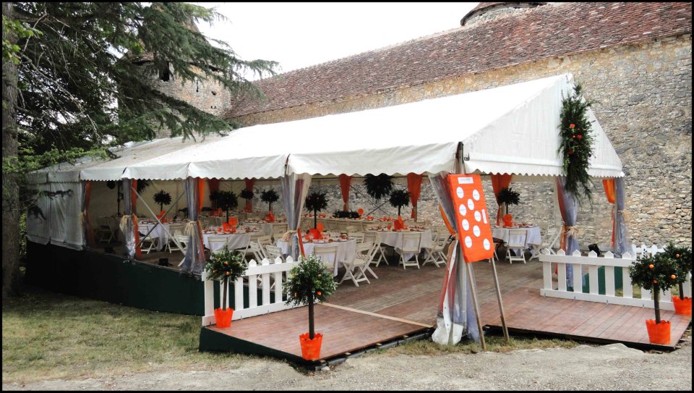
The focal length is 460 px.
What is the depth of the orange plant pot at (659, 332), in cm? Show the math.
Edge pixels: (662, 319), (662, 344)
Actual span ≈ 23.3 cm
Apparent span = 344 - 319 = 25 px
Distance from the camera = focal length · actual span / apparent span = 460 · 23.3 / 25 = 428.7 cm
